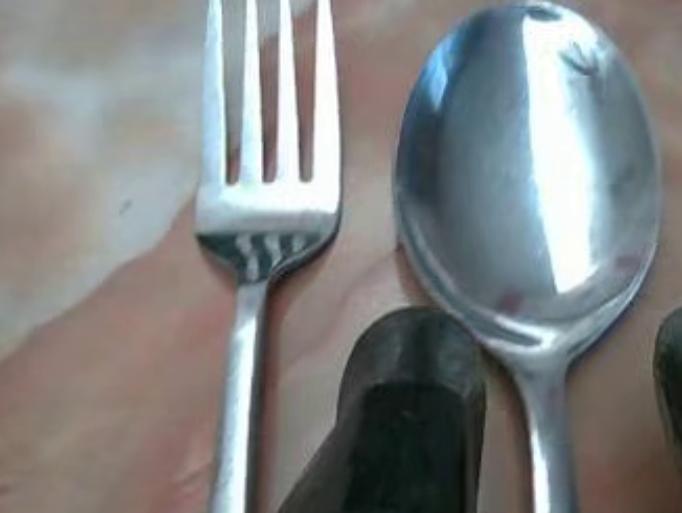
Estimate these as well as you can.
direct distance the spoon at (534, 260)–the surface at (222, 170):
0.056 metres
the spoon at (534, 260) z distance from camera:
0.118 metres
the surface at (674, 229) / the fork at (256, 241) distance:
0.067 metres
depth at the fork at (256, 241):
0.135 metres
sensor-to-surface at (565, 141) distance:
0.133 metres
